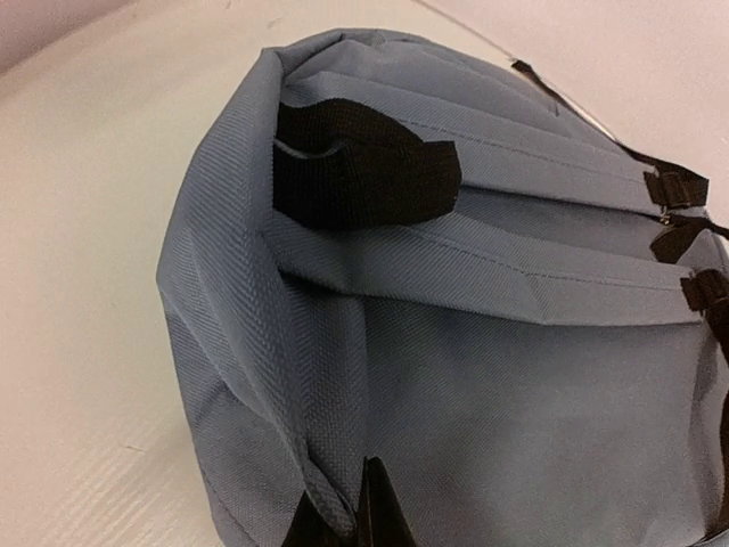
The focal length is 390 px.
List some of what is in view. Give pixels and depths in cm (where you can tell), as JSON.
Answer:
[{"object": "blue fabric", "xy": [341, 519], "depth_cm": 6.8}, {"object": "black top handle", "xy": [365, 170]}]

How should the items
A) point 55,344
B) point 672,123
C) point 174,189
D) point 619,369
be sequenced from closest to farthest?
point 55,344
point 619,369
point 174,189
point 672,123

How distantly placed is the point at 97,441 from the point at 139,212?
0.449 feet

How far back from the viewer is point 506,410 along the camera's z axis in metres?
0.172

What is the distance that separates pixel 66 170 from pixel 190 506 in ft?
0.759

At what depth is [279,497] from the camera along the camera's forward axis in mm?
130

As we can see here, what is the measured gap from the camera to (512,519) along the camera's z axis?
150mm

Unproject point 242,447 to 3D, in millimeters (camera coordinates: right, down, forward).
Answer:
(-44, 66, 137)

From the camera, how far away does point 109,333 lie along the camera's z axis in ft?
0.596

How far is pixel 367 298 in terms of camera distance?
0.587 feet

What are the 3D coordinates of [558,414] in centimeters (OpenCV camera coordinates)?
(10.5, 7.3, 17.7)

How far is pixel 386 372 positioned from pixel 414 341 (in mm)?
20

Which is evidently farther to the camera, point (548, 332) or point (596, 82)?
point (596, 82)

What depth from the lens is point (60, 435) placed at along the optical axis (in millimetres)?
152

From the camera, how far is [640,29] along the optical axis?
0.291 m

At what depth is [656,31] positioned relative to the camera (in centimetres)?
27.9

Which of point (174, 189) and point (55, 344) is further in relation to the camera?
point (174, 189)

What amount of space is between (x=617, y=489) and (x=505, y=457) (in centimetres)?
8.6
